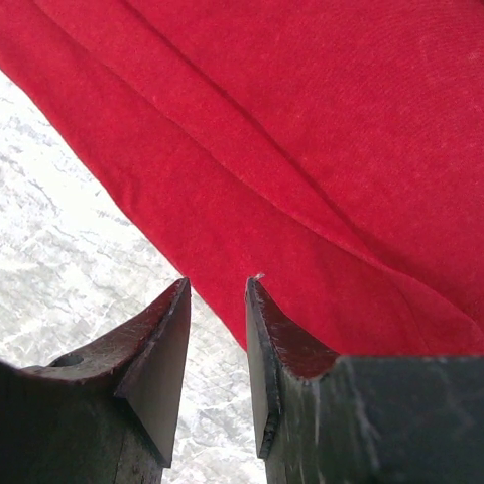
Q: Is the red cloth seen at <345, 150> sitting left or right of the fingertips?
A: right
Q: Given the gripper's current pointing direction, how far ahead of the fingertips is the red cloth seen at <345, 150>? [cm]
A: 8.4
